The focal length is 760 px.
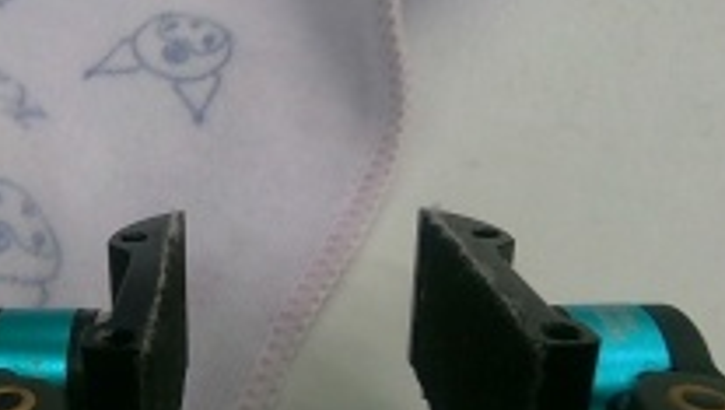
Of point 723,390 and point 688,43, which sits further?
point 688,43

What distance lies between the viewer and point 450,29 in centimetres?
16.5

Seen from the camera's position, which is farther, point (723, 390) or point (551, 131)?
point (551, 131)

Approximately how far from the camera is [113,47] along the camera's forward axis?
150 mm

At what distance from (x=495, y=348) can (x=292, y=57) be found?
0.093m

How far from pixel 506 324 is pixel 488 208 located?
0.064 m

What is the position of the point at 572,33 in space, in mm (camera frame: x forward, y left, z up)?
(168, -42, 35)

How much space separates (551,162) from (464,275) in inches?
2.61

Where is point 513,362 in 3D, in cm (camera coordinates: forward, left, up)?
(7.5, -1.4, -1.5)

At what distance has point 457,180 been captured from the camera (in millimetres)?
143

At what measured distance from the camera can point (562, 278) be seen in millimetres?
134

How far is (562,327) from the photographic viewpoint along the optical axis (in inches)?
2.94

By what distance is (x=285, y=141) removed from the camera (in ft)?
0.471

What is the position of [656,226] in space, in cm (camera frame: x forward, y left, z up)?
(14.2, -5.0, -0.4)

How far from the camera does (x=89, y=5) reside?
0.517 feet

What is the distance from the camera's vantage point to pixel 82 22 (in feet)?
0.505

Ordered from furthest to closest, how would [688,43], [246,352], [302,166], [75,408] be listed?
[688,43]
[302,166]
[246,352]
[75,408]

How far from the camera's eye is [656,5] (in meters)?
0.176

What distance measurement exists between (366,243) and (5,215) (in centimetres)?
6.0

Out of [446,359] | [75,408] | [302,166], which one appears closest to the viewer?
[75,408]

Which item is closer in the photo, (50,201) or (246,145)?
(50,201)

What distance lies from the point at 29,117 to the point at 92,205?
0.028 metres

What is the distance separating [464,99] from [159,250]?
8.6 cm
